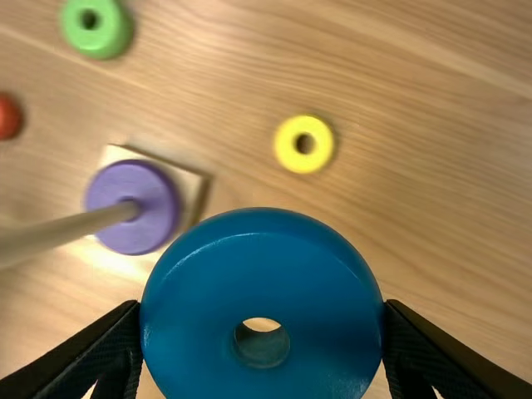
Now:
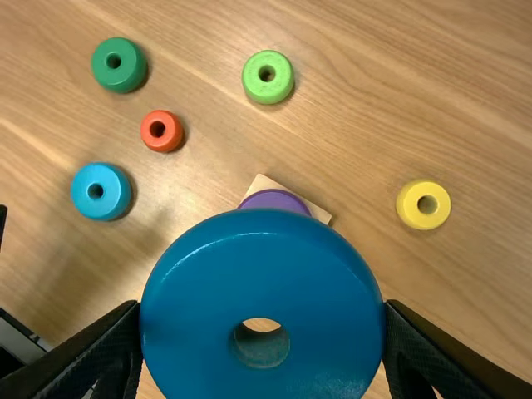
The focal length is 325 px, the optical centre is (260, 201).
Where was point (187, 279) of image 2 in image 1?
moved
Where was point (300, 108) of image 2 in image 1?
[145, 55]
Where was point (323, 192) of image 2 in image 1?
[193, 151]
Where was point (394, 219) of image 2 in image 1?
[278, 167]
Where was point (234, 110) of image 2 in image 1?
[71, 74]
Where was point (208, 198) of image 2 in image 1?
[66, 182]
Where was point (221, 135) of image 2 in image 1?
[63, 106]
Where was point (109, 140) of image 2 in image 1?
out of view
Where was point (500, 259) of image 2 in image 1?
[402, 189]
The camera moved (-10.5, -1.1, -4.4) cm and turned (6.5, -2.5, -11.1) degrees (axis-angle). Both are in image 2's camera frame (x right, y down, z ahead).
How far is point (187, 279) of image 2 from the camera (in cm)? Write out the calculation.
Match in image 1: it moved, so can't triangulate
Depth by eye ≈ 8.1 cm
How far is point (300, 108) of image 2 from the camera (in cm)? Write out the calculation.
Match in image 1: (145, 55)
Lens distortion: small
With the camera's turn undone = (145, 55) rotated by (-6.5, 2.5, 11.1) degrees = (190, 82)
Parallax in x = 190 - 300 = -110 px
Pixels from centre = 190 - 260 = -70 px
Depth = (focal length × move right - pixels from centre × move ahead) / parallax = (325 × (-10.5) - (-70) × (-4.4)) / (-110) = (-3412.5 - 308) / (-110) = -3720.5 / (-110) = 33.8 cm
